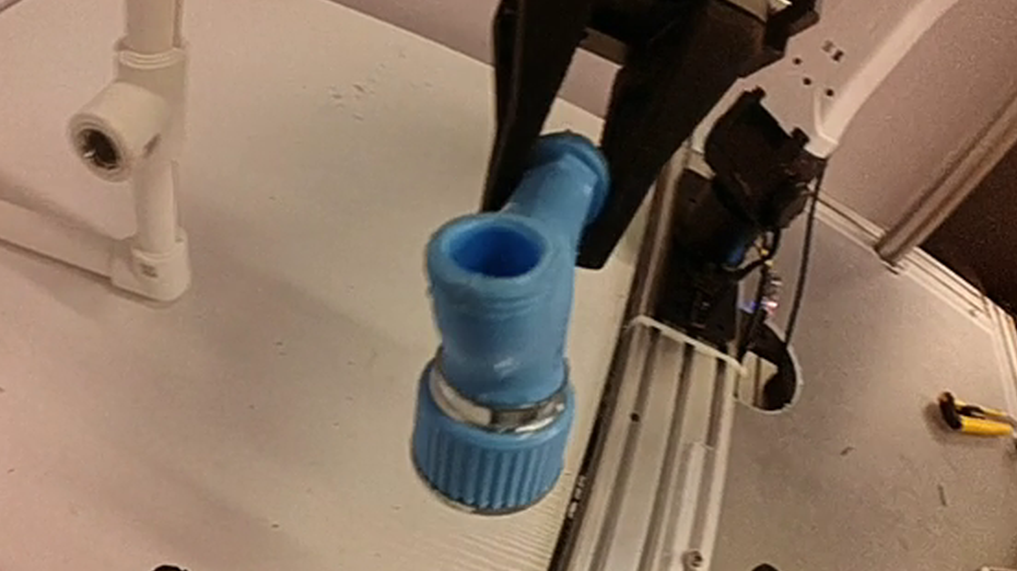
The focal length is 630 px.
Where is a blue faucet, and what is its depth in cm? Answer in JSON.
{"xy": [496, 404], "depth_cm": 12.5}
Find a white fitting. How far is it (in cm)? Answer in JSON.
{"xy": [115, 131], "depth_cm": 22.5}
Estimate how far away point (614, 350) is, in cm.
45.1
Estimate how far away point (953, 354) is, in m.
0.57
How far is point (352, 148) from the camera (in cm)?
50.3
